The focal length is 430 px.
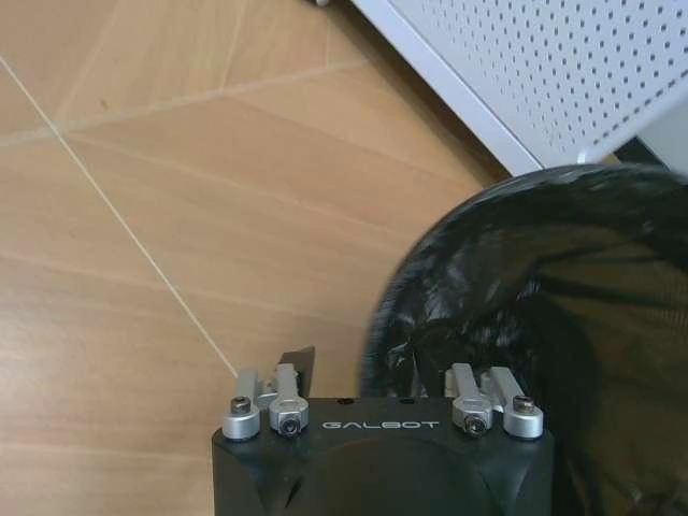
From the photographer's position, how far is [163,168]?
0.45 m

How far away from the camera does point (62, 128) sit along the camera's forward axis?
0.42 m

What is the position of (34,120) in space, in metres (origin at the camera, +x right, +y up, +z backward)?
(-0.305, 0.141, -0.411)

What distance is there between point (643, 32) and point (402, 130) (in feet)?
1.05

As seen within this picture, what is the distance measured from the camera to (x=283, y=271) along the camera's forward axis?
46.2cm

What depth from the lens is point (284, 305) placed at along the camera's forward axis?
0.45 m

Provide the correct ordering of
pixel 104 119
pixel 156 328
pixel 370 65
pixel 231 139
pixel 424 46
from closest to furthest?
pixel 156 328
pixel 104 119
pixel 231 139
pixel 424 46
pixel 370 65

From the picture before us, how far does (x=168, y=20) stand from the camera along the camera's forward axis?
55.4 cm

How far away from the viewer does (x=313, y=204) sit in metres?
0.52

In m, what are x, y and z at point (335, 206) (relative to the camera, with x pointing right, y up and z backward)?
(-0.012, 0.072, -0.538)

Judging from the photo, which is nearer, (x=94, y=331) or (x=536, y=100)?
(x=94, y=331)

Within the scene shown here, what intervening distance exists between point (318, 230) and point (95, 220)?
0.765 feet

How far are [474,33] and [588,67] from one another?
15.9 cm

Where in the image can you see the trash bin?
(538, 324)

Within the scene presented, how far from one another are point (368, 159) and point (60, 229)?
38.7 centimetres

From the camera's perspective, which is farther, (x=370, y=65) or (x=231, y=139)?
(x=370, y=65)

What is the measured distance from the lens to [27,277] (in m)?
0.35

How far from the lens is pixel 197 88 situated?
52.4 cm
